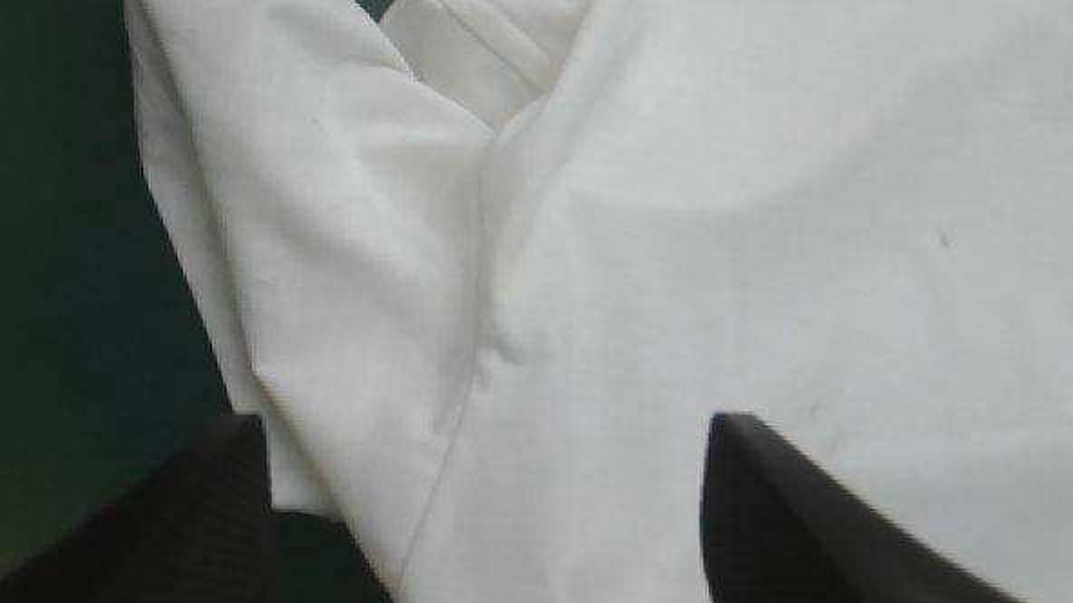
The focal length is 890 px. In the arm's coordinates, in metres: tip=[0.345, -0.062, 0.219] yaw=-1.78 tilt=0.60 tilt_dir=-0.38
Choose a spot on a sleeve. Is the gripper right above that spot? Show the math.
Sleeve: pixel (314, 214)
Spot straight below the gripper: (448, 465)
Error right in the picture ≈ -0.033 m
Error up in the picture ≈ 0.065 m
Picture right, in the arm's axes = (cos(yaw), sin(yaw)) = (cos(-1.78), sin(-1.78)) = (-0.208, -0.978)
Picture up, in the arm's axes = (-sin(yaw), cos(yaw)) = (0.978, -0.208)
Move = error right * picture right + error up * picture up = -0.033 * (-0.208, -0.978) + 0.065 * (0.978, -0.208) = (0.070, 0.019) m
New position = tip + move = (0.345, -0.062) + (0.070, 0.019) = (0.415, -0.043) m
Distance to move = sqrt(0.070^2 + 0.019^2) = 0.073 m
Lined up (within 0.02 m)? 0.073 >= 0.02, so no
